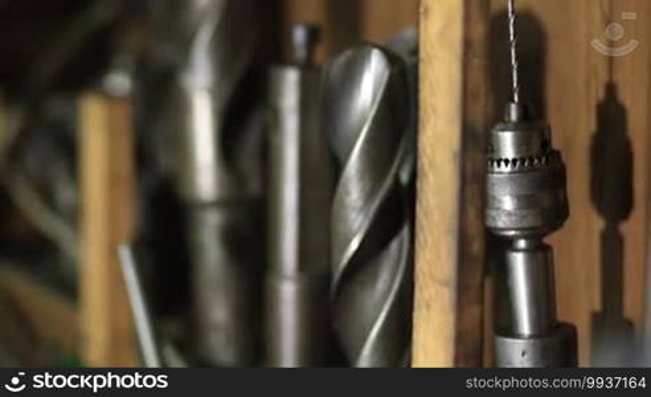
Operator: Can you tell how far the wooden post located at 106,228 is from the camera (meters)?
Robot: 1.131
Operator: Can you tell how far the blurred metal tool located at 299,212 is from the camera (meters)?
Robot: 1.003
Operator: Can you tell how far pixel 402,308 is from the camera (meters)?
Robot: 0.887
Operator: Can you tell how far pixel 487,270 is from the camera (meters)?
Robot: 0.841
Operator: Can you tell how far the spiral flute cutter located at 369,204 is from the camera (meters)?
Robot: 0.877
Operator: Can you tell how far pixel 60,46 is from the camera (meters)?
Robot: 1.362
